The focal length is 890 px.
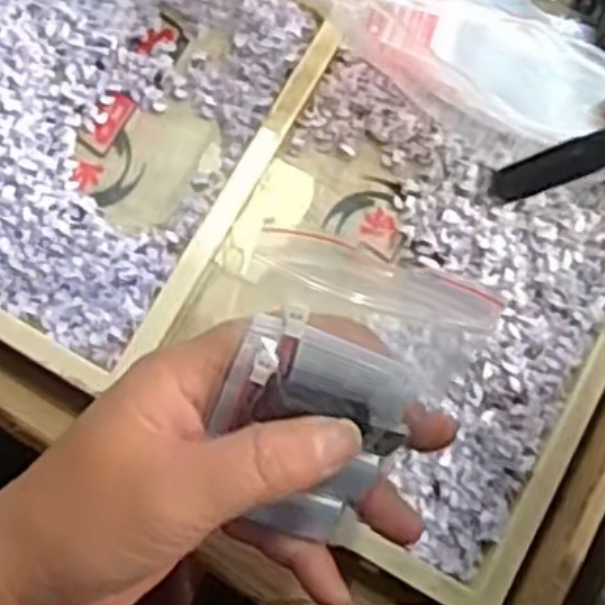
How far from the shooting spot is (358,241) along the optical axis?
37.9 cm

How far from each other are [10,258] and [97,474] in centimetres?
12.7

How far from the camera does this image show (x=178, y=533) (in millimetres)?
239

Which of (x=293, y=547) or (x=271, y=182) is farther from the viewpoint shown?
(x=271, y=182)

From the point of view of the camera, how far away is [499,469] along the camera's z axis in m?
0.357

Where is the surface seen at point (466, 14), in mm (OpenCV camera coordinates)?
(68, -120, 375)

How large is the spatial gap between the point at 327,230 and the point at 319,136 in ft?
0.131

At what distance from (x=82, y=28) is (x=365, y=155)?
0.130 meters

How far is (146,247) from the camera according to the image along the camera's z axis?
355mm

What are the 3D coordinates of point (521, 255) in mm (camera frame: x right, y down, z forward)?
(88, -19, 373)

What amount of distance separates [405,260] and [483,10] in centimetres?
11.0

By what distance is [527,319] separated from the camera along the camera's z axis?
373mm

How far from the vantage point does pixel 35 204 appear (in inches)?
13.50

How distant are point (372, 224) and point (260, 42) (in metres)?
0.090

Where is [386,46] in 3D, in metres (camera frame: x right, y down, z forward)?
(0.033, -0.101, 0.351)

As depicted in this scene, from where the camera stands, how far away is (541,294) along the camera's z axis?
37.6 centimetres

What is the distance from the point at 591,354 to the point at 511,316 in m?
0.033

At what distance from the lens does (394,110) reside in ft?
1.230

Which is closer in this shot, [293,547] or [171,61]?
[293,547]

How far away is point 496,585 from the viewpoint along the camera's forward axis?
0.347 m
